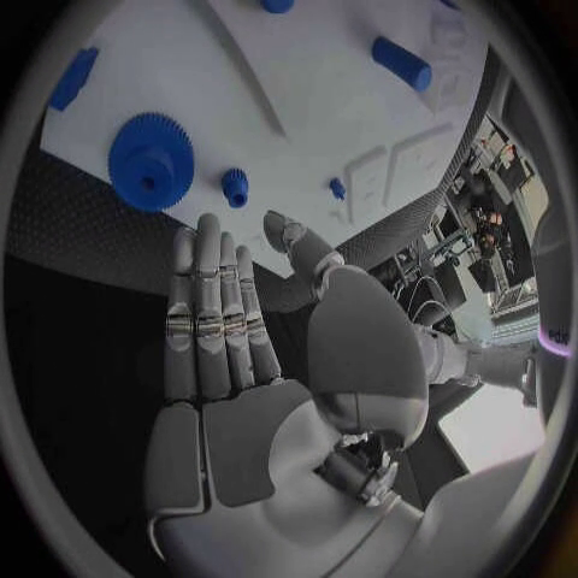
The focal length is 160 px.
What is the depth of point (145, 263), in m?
0.154
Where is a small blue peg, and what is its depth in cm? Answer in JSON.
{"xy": [235, 186], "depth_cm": 10.9}
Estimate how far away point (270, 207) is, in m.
0.166
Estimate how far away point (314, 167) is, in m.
0.139
